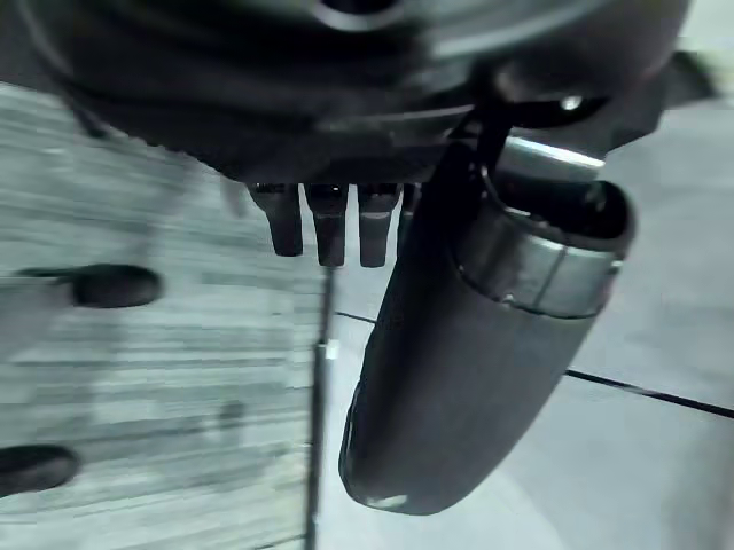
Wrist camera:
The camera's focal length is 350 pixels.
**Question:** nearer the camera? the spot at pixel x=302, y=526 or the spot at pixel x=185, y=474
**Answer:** the spot at pixel x=185, y=474

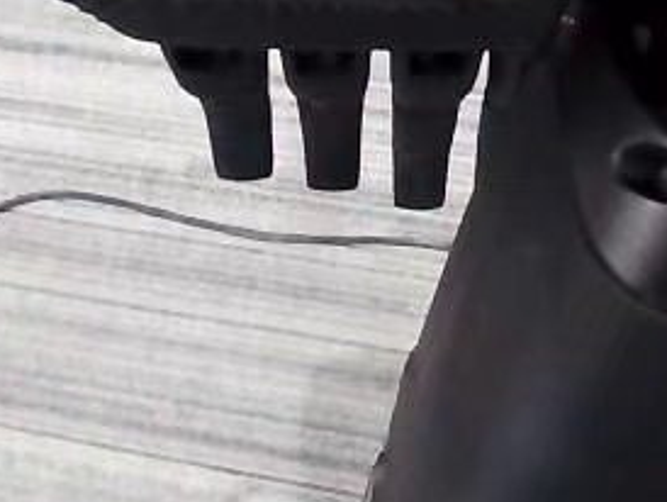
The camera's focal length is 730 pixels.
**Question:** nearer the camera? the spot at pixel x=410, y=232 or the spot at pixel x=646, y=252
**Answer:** the spot at pixel x=646, y=252

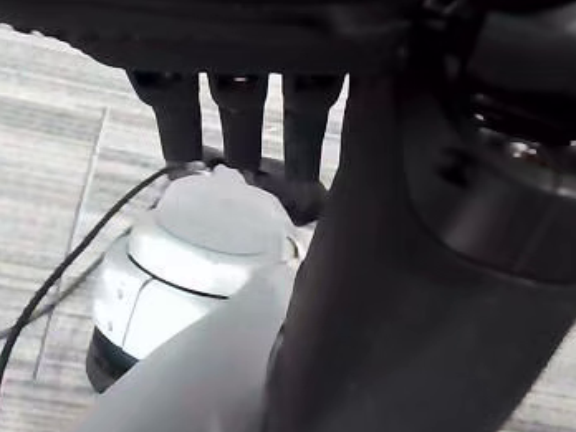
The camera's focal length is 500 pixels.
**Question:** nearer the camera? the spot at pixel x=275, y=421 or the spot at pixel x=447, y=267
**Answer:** the spot at pixel x=447, y=267

